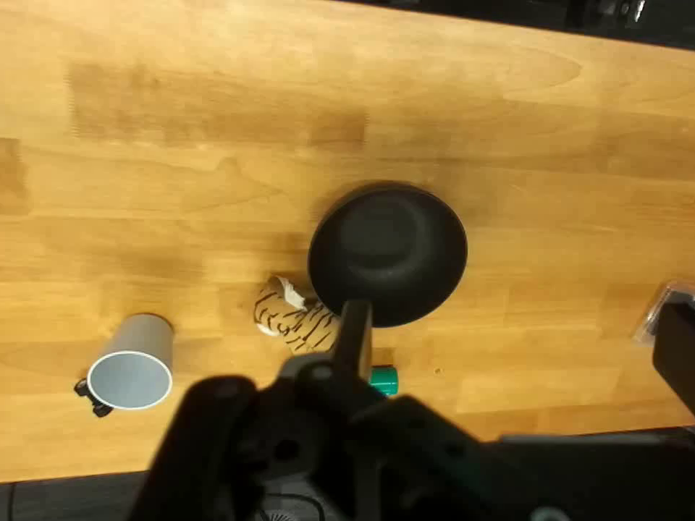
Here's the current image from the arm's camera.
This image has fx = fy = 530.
In reality, the white cup is 7.5 centimeters wide.
In this image, the depth of the white cup is roughly 60.1 centimeters.
